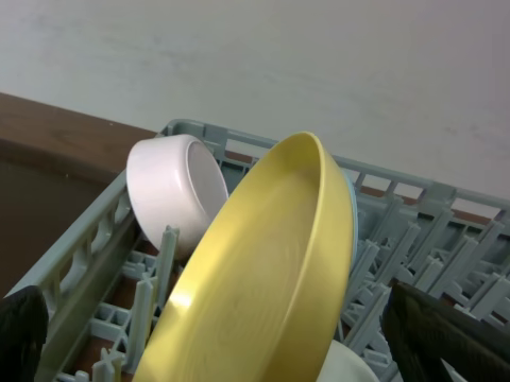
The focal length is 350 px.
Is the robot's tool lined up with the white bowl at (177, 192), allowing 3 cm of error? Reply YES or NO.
NO.
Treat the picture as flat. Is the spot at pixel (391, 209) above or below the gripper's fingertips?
Above.
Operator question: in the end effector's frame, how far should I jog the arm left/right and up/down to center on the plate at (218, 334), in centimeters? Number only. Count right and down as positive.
(0.5, 9.7)
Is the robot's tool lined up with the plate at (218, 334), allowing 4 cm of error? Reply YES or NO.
NO.
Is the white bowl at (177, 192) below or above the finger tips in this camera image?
Above.
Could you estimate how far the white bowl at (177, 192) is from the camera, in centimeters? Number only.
27.7
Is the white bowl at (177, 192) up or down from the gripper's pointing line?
down
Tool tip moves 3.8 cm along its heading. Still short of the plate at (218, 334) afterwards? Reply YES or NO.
YES.
